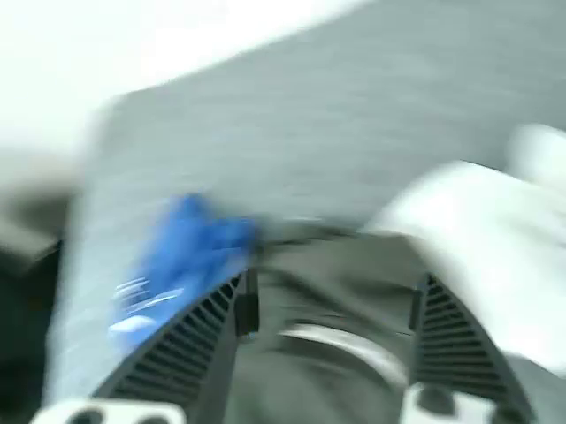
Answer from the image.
Q: Estimate depth: the blue shirt located at 181,252. Answer in inches.
A: 12.8
Q: Tell me: point 275,268 or point 174,49, which is nearer the camera?
A: point 275,268
Q: Quick check: how far is the blue shirt located at 181,252 from point 31,150? Answer in inches.
A: 20.0
Q: Tell me: point 42,37 or point 31,150, which is nearer the camera?
A: point 42,37
Q: Tell me the distance between the camera and point 185,288. Answer in inches.
A: 11.5
Q: Could you estimate how far point 93,18 is from the camera? Answer in inches.
A: 17.4
Q: What's the as-the-crow-flies distance from point 275,268 to point 185,288? Answer in inches.
A: 2.9
Q: Could you estimate how far point 69,311 is from the camera? Answer in inches.
A: 17.9
